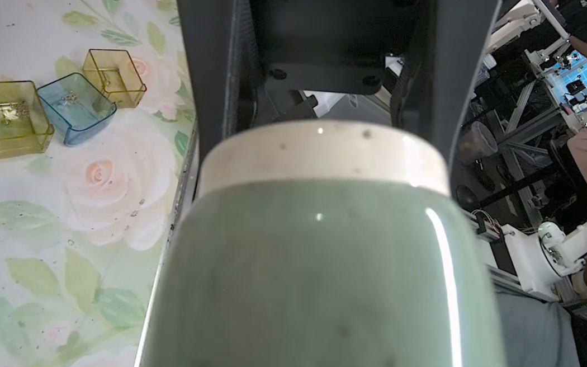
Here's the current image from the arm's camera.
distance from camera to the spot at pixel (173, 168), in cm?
approx. 46.9 centimetres
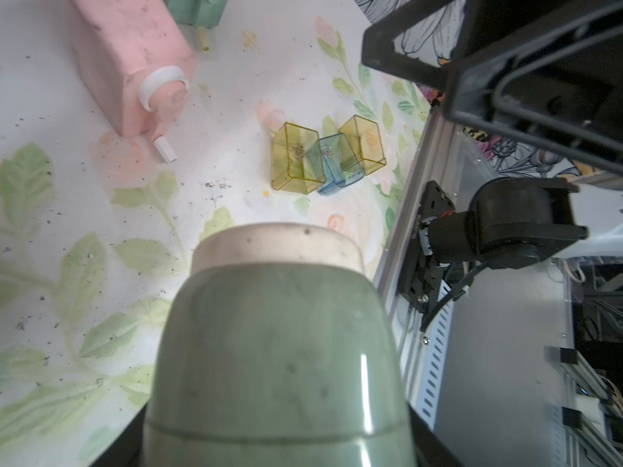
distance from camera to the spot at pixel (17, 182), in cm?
approx. 15.4 centimetres
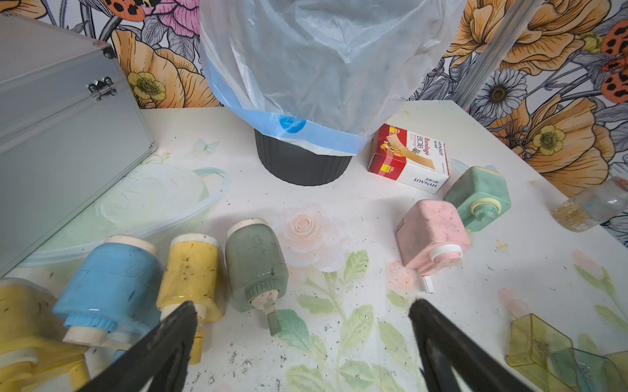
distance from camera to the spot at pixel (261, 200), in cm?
approx. 35.9 centimetres
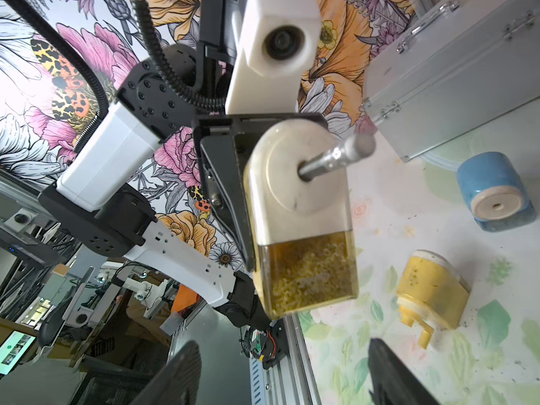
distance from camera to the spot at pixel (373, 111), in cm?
approx. 44.8 centimetres
